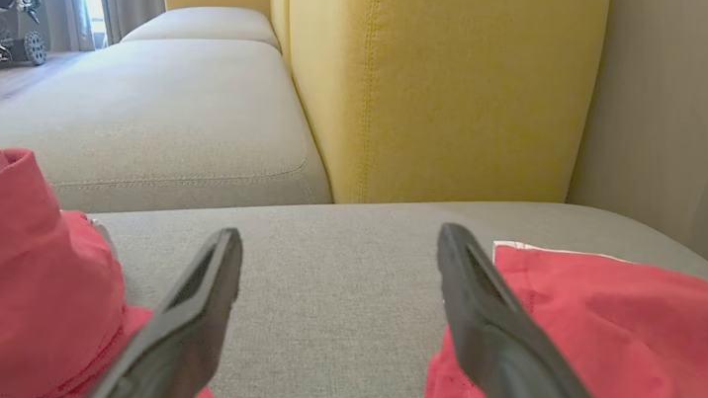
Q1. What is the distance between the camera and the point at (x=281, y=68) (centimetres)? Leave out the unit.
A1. 122.7

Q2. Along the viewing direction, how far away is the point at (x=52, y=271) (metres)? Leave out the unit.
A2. 0.197

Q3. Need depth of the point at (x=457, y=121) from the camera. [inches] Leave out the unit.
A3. 22.7

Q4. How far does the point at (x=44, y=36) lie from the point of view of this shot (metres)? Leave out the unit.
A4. 3.197

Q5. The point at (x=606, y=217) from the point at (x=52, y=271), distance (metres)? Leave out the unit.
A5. 0.490

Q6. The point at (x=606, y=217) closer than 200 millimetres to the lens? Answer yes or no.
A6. No

